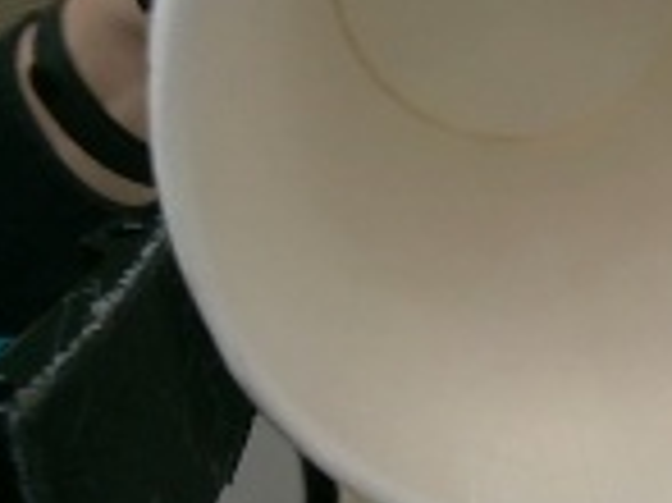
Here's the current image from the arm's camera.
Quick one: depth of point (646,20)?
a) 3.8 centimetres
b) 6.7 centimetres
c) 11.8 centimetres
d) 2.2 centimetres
c)

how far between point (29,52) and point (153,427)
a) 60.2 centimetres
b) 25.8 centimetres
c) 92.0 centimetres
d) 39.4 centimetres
b)

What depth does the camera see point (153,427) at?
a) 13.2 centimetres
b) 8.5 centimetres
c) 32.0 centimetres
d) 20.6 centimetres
b)

